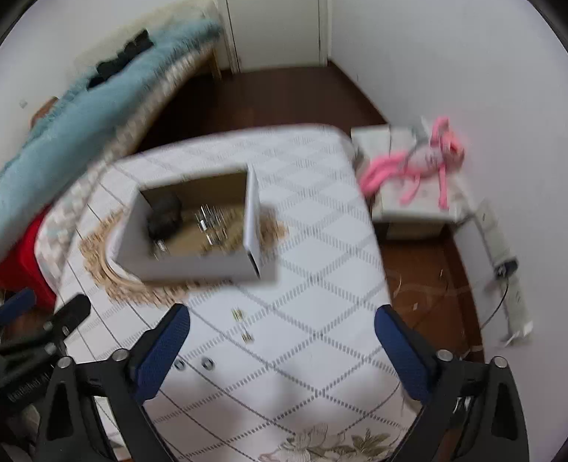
the point at x=246, y=294 depth estimate	10 inches
distance camera to the point at x=435, y=327	23 inches
lens-to-point at x=324, y=45 distance	63 inches
depth to the point at x=460, y=190	22 inches
true distance the point at x=435, y=327 to the point at x=460, y=190	18 inches
sensor-to-point at x=230, y=382 distance	8 inches
